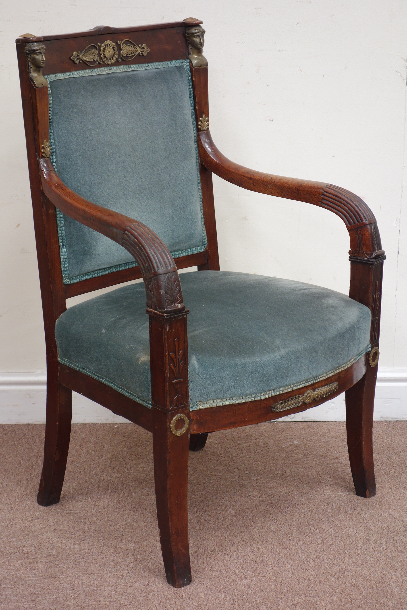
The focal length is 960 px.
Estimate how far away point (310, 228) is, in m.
2.617
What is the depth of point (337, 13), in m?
2.459
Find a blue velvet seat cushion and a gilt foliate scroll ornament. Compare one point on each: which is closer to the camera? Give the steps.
Blue velvet seat cushion: pixel (221, 336), depth ≈ 183.9 cm
Gilt foliate scroll ornament: pixel (109, 52), depth ≈ 207.8 cm
Comparison: 183.9 < 207.8
Closer to the camera: blue velvet seat cushion
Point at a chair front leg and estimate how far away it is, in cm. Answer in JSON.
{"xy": [171, 439], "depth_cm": 180.9}
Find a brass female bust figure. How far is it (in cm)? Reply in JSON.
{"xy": [36, 63], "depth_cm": 194.4}
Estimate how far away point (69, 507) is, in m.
2.249
